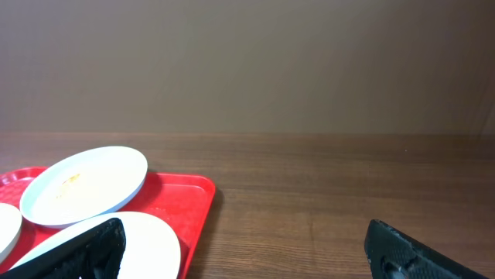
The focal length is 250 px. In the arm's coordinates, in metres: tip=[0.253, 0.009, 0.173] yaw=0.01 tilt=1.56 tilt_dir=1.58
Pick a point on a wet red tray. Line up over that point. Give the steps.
Wet red tray: at (174, 197)
Spot straight below the gripper: below the image
Error right in the image ≈ -0.117 m
Error up in the image ≈ 0.252 m
Image right, in the arm's axes = (cos(yaw), sin(yaw)) = (cos(0.01), sin(0.01)) = (1.000, 0.010)
Image up, in the arm's axes = (-sin(yaw), cos(yaw)) = (-0.010, 1.000)
Move = error right · image right + error up · image up = -0.117 · (1.000, 0.010) + 0.252 · (-0.010, 1.000) = (-0.120, 0.251) m
New position = tip + move = (0.253, 0.009) + (-0.120, 0.251) = (0.133, 0.260) m
Length of the move = √((-0.120)² + 0.251²) = 0.278 m
Lined up before the move (within 0.02 m)? 0.278 ≥ 0.02, so no
